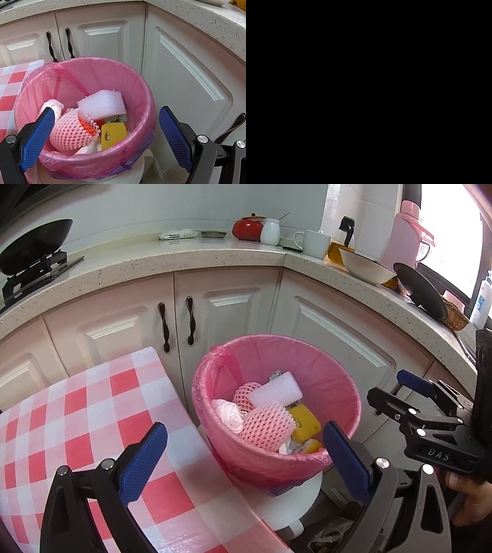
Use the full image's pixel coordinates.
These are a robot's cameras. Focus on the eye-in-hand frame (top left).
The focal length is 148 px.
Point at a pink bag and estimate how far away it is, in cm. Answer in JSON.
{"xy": [137, 89], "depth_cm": 27.0}
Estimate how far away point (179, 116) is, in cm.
33.8
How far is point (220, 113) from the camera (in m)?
0.196
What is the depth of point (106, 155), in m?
0.150
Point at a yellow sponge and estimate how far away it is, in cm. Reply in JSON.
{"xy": [113, 134], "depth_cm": 27.5}
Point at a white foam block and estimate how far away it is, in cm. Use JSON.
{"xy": [102, 105], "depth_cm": 28.1}
